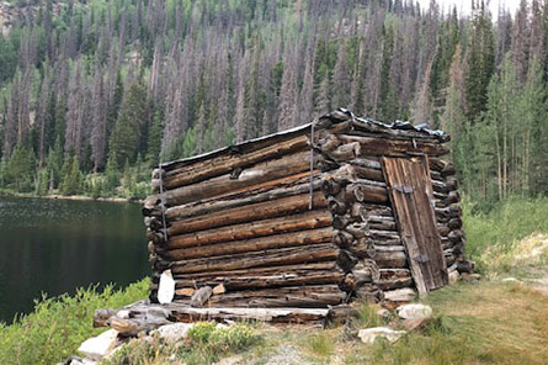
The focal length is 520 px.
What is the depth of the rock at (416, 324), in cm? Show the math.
Endpoints: (402, 322), (430, 318)
Physical size ≈ 35.7 cm
Apparent size = sqrt((430 - 402)^2 + (322 - 318)^2) = 28 px
Depth = focal length * physical size / apparent size = 520 * 35.7 / 28 = 663.0 cm
